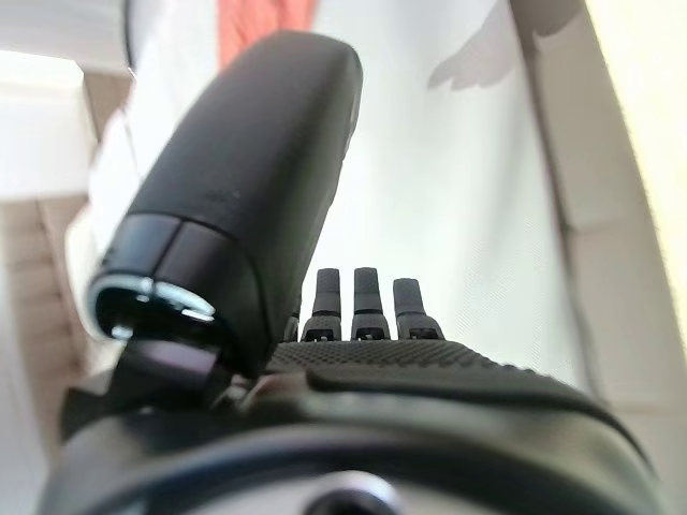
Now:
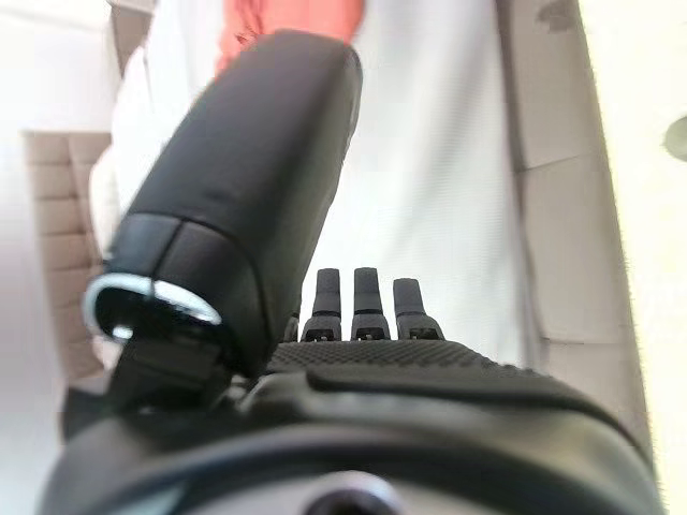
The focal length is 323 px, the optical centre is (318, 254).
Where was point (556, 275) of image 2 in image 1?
[617, 335]
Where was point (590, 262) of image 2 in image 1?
[652, 318]
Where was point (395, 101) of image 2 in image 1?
[424, 172]
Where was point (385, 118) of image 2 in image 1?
[415, 190]
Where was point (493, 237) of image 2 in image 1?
[551, 307]
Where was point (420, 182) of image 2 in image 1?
[464, 256]
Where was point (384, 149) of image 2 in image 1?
[418, 223]
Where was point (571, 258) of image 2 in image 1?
[630, 315]
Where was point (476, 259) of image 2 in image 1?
[537, 333]
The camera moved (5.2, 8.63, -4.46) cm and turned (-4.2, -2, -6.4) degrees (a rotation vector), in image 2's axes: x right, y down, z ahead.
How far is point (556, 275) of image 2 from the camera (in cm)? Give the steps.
Same point in image 1: (617, 335)
Lens distortion: small
Corrected for the turn = (617, 335) rotated by (4.2, 2, 6.4) degrees = (623, 346)
Disparity in y = 346 − 275 = 71 px
Pixels from centre = 346 − 254 = 92 px
Depth = (focal length × move down − pixels from centre × move ahead) ÷ disparity = (323 × 8.63 − 92 × (-4.46)) ÷ 71 = (2787.49 − (-410.32)) ÷ 71 = 3197.81 ÷ 71 = 45.0 cm
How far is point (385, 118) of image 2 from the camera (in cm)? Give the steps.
Same point in image 1: (415, 190)
Lens distortion: small
Corrected for the turn = (415, 190) rotated by (4.2, 2, 6.4) degrees = (437, 176)
Disparity in y = 176 − 118 = 58 px
Pixels from centre = 176 − 254 = -78 px
Depth = (focal length × move down − pixels from centre × move ahead) ÷ disparity = (323 × 8.63 − (-78) × (-4.46)) ÷ 58 = (2787.49 − 347.88) ÷ 58 = 2439.61 ÷ 58 = 42.1 cm
